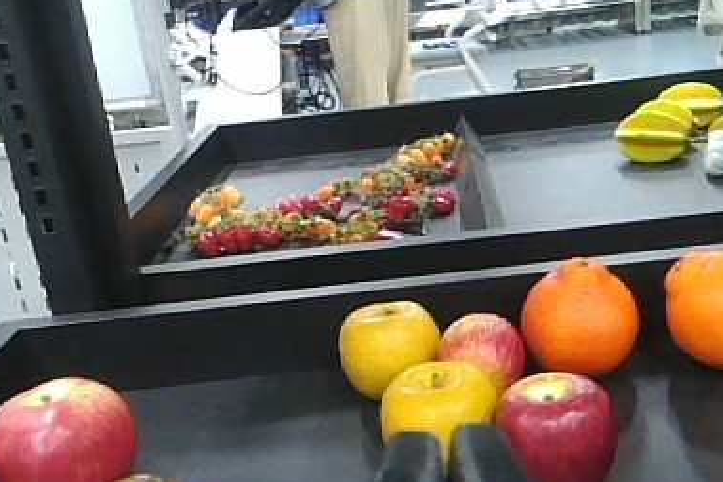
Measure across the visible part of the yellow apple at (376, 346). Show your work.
Real span ≈ 8.1 cm
Edges: (345, 370), (425, 310)
Span in the image = √((425 - 345)² + (370 - 310)²) = 100 px
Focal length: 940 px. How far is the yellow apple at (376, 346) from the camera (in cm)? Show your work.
Depth = focal length × real span / span in the image = 940 × 8.1 / 100 = 76.1 cm
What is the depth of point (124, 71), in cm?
142.5
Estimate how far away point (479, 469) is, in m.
0.102
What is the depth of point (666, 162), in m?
1.327
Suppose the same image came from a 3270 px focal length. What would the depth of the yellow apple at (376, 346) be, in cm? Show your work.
Depth = focal length × real span / span in the image = 3270 × 8.1 / 100 = 264.9 cm
